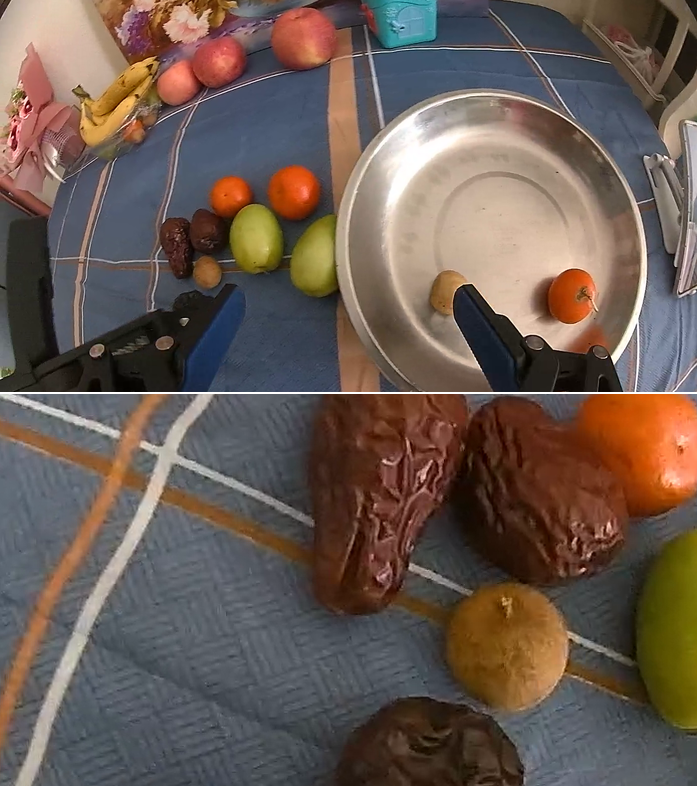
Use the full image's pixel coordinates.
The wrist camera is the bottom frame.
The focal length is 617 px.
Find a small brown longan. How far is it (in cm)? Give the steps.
Position in the image: (506, 645)
Edge pixels: (465, 597), (549, 695)
Size in pixels = √((549 − 465)² + (695 − 597)²) = 129 px
Real size ≈ 2.6 cm
Depth = focal length × real size / size in pixels = 617 × 2.6 / 129 = 12.4 cm
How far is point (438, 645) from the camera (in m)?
0.135
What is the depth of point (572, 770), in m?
0.141
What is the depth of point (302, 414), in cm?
13.3
